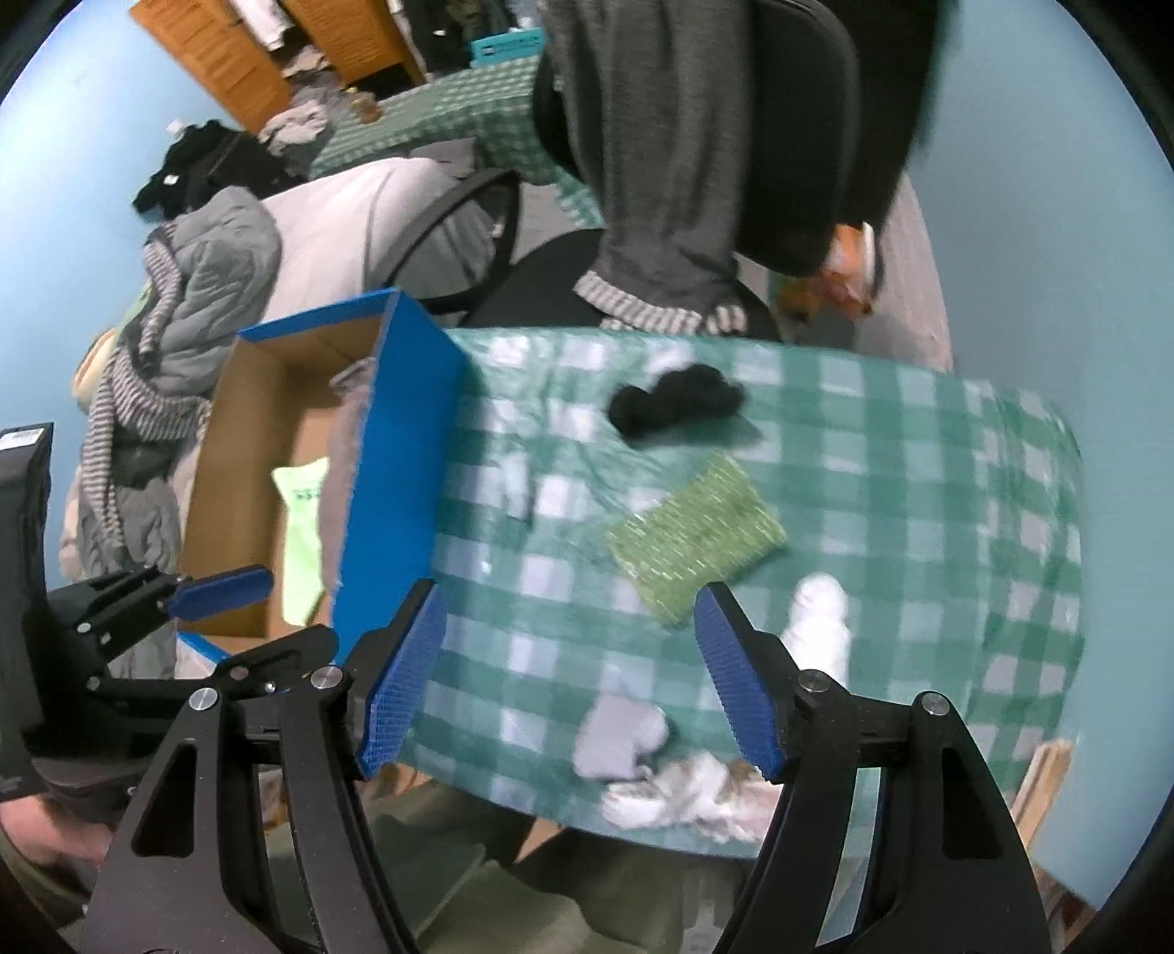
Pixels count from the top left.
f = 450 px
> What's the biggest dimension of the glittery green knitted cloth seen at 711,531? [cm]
Approximately 10.3 cm.
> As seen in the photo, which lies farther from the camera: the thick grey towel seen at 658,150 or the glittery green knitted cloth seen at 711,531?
I'd go with the thick grey towel.
